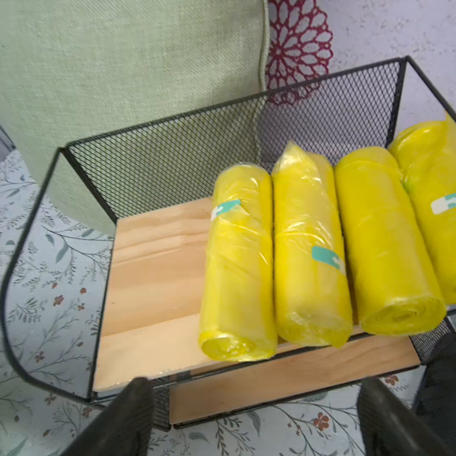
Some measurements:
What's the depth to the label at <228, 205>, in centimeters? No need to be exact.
Looks like 21 cm.
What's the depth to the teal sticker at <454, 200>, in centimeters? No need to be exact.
Looks like 18 cm.
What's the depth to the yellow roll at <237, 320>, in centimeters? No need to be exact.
Looks like 16 cm.
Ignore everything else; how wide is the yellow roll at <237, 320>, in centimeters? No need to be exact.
Maybe 4 cm.
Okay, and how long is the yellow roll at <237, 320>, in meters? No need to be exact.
About 0.14 m.
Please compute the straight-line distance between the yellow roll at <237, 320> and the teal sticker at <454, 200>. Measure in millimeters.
Just about 156 mm.
